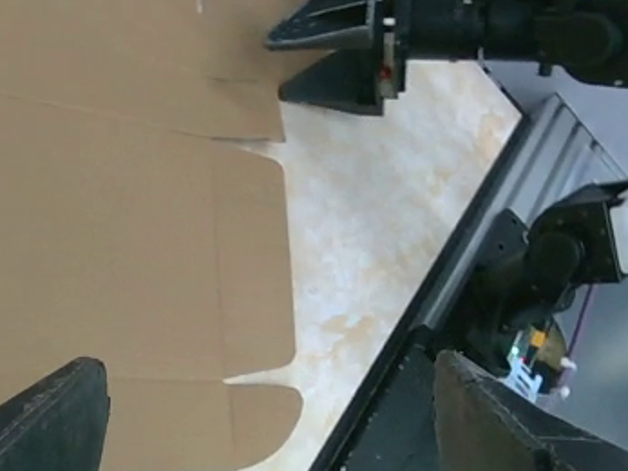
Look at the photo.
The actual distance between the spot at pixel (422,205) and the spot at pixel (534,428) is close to 55.0 cm.
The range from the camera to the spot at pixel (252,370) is 48.2 cm.
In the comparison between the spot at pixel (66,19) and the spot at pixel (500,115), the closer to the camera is the spot at pixel (66,19).
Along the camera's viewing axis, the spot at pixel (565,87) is 83.2 cm out.
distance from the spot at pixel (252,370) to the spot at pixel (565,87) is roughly 54.4 cm
